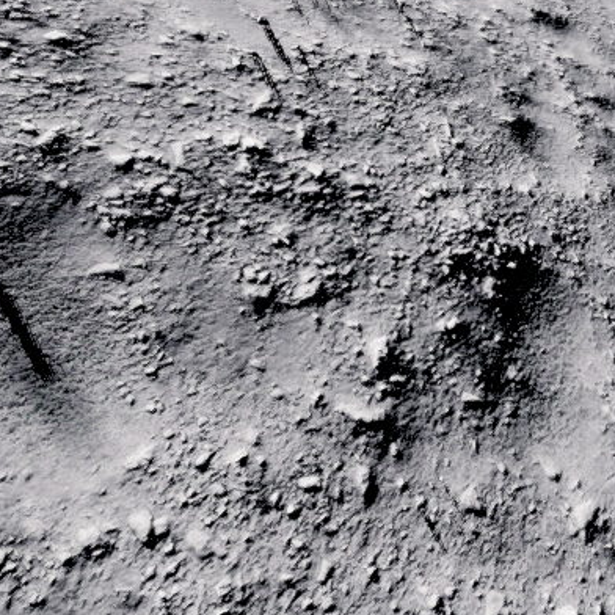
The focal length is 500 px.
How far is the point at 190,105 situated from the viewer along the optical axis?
2151 mm

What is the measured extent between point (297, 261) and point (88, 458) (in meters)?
0.98

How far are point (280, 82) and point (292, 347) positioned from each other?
1.43 meters

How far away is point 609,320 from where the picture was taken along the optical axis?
7.96 feet

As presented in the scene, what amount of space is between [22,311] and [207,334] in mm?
539

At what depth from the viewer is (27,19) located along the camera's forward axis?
6.80 ft

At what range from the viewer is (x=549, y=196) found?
110 inches

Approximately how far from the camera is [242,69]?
7.86ft

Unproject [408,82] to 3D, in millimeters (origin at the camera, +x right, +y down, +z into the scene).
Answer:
(605, -1338, 2917)

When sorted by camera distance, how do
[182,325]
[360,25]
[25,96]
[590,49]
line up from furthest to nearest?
[590,49] > [360,25] > [25,96] > [182,325]

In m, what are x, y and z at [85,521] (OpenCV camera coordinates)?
(-0.56, 0.54, 1.31)

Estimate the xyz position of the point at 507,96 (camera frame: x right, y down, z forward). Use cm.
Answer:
(136, -143, 330)

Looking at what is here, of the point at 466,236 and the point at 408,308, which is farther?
the point at 466,236

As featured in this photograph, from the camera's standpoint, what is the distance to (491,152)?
2.82 metres

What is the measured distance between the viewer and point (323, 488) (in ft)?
5.10

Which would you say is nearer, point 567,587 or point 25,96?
point 567,587

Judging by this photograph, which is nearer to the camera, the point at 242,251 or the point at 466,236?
the point at 242,251

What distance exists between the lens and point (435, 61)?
3.19 meters

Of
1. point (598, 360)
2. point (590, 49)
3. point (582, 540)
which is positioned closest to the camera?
point (582, 540)

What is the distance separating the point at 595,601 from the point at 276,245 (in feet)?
5.43

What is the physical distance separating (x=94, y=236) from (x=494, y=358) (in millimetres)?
1585

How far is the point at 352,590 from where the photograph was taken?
1.44 meters

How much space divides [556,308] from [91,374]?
1.99 metres
